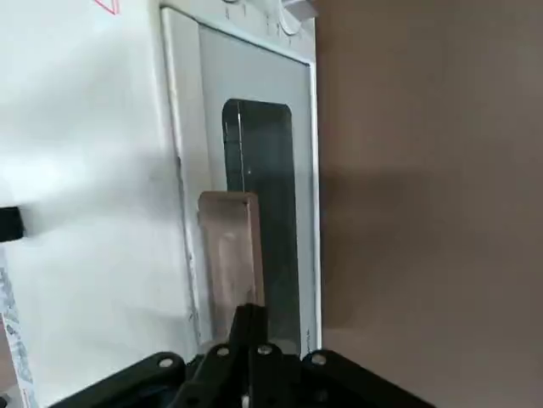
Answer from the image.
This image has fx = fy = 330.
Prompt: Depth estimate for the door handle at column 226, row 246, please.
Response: Around 15.0cm.

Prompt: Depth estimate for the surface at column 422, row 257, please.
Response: Around 28.3cm.

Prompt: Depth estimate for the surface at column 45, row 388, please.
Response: Around 21.3cm.

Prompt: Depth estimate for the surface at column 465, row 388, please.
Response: Around 28.8cm.

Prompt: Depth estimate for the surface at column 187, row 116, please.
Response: Around 14.1cm.

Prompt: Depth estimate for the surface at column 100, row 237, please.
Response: Around 15.7cm.

